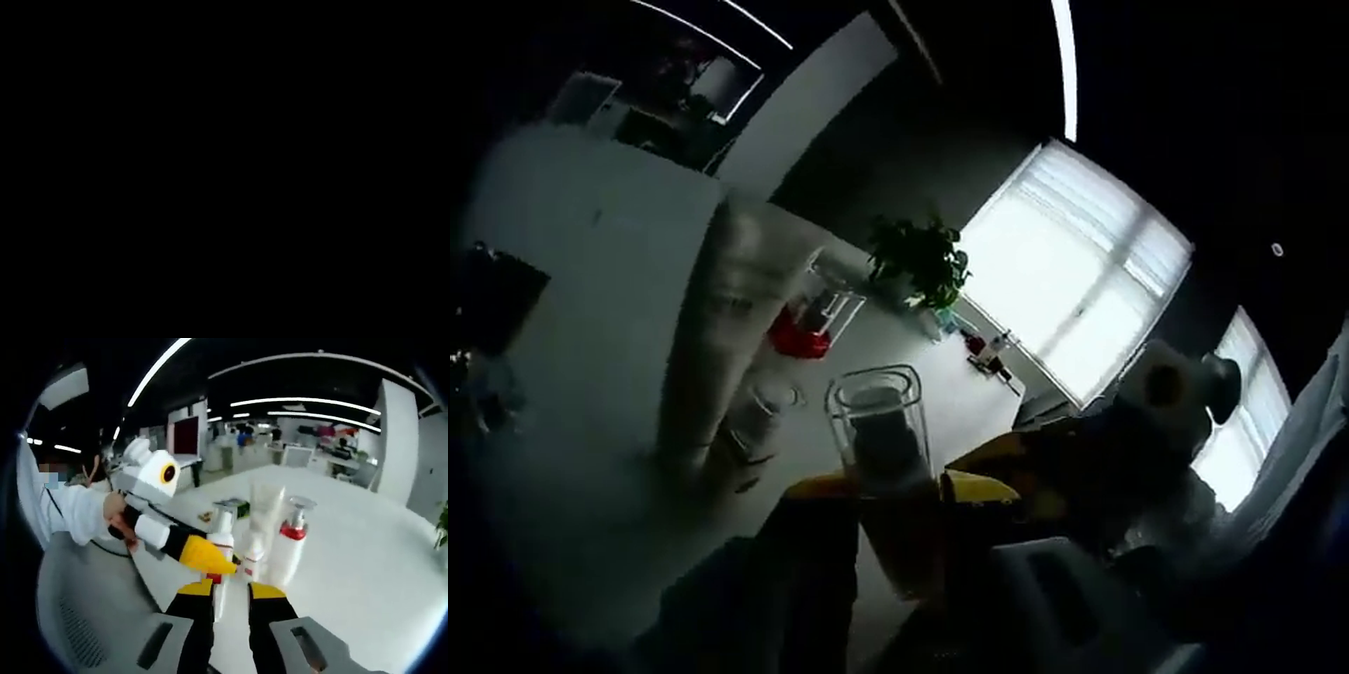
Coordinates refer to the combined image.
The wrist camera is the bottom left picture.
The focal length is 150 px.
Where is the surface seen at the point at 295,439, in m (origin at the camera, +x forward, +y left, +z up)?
(3.906, -1.931, 2.295)

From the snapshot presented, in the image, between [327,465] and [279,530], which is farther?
[327,465]

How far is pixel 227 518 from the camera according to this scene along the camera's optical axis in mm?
149

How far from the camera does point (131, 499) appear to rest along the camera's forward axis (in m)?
0.13

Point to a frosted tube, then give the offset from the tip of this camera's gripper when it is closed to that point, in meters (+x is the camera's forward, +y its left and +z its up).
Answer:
(264, 515), offset (0.094, -0.035, 0.051)

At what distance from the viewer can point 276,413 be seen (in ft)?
12.43

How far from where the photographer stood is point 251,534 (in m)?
0.20

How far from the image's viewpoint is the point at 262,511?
8.70 inches

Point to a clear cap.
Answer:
(225, 518)

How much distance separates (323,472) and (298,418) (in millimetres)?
2814

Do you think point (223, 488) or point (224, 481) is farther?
point (224, 481)

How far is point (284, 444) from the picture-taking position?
2.53 meters

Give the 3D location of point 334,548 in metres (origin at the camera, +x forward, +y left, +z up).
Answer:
(0.317, -0.264, -0.094)

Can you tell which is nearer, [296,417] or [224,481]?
[224,481]

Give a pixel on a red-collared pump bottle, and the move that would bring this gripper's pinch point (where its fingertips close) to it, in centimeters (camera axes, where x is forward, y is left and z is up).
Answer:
(287, 541), offset (7.1, -6.5, 1.5)

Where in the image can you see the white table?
(364,548)

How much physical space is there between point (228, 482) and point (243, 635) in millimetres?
715

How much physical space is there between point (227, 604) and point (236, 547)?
5.93 inches

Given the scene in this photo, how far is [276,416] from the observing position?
3832mm

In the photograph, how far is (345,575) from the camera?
9.48 inches

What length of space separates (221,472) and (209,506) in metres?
3.34
